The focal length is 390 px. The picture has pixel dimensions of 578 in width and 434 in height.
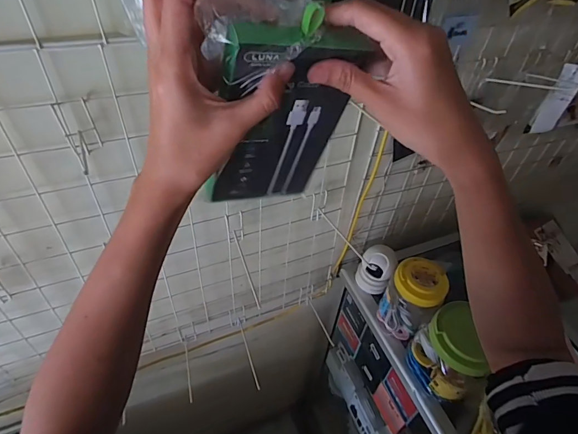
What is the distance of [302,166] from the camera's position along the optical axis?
32.9 cm

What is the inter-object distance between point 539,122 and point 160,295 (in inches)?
33.01

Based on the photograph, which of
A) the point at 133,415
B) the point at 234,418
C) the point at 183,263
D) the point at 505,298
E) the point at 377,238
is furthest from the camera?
the point at 234,418

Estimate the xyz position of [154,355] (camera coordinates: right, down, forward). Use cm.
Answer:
(-29.0, 29.9, 84.8)

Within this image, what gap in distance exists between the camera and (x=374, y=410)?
944mm

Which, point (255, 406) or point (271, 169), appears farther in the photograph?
point (255, 406)

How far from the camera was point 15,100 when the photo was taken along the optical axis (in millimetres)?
429

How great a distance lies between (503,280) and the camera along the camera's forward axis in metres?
0.291

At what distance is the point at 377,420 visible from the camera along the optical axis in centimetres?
93.5

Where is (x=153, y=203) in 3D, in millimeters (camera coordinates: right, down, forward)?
(-85, -9, 248)

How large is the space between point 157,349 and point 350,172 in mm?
556

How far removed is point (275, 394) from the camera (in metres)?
1.651

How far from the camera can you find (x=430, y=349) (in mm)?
645

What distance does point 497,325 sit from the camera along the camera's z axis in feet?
1.039

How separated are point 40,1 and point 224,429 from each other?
1597 millimetres

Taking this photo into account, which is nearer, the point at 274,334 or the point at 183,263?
the point at 183,263

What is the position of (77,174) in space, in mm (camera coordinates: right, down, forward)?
(-277, -55, 518)

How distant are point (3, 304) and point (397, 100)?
2.119ft

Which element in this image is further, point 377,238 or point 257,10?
point 377,238

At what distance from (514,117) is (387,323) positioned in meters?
0.489

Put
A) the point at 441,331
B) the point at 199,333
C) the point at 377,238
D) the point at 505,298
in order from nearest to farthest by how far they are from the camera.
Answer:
the point at 505,298, the point at 441,331, the point at 199,333, the point at 377,238

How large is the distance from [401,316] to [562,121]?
564mm

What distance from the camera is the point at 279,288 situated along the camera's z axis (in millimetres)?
874
